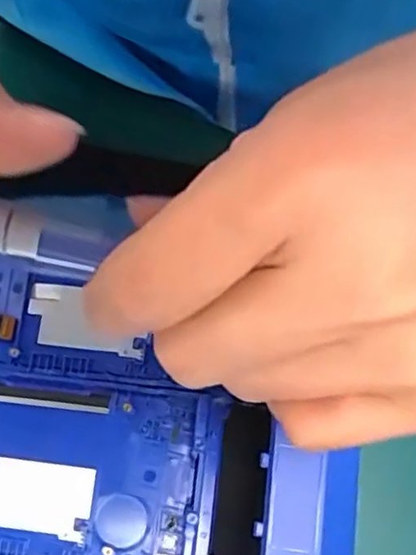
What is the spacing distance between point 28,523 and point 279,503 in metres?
0.111

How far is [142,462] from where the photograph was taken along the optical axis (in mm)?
268

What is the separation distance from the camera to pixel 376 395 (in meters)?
0.133

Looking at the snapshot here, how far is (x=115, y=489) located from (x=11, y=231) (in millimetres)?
157

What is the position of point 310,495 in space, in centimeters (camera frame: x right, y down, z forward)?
(3.7, 7.9, 22.4)

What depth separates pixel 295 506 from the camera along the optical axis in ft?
0.729

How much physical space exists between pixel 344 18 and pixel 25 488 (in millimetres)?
218

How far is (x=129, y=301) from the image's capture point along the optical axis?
0.400 ft

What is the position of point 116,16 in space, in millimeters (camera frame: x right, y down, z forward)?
(-34, -94, 245)

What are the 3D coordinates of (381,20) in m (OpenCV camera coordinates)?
(0.056, -0.082, 0.225)

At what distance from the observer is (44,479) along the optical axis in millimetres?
264

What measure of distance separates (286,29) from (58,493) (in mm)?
200

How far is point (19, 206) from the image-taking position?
0.482 ft

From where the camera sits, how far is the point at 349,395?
13.7cm

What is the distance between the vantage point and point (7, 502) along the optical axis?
0.259 metres

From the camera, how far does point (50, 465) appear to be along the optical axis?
266 millimetres

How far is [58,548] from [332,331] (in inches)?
7.52

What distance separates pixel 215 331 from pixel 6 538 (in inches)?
7.17
